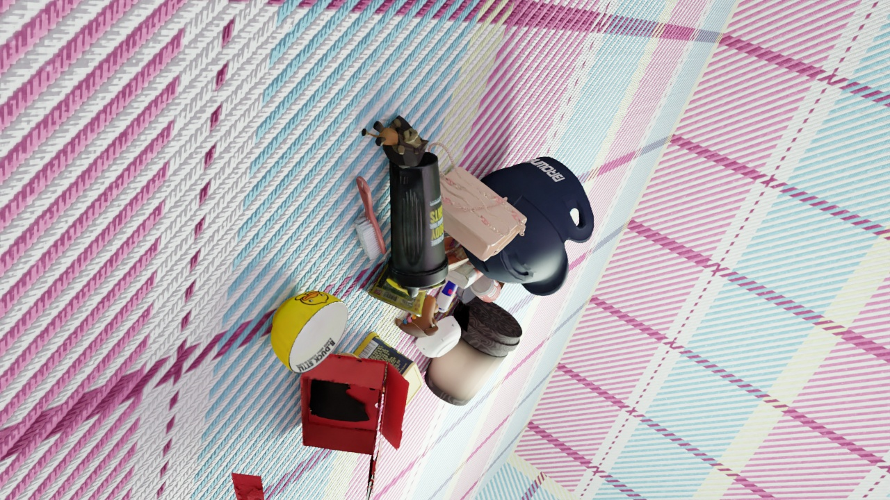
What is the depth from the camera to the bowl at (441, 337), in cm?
141.0
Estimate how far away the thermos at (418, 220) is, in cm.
96.9
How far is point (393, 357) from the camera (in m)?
1.17
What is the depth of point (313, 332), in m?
0.86
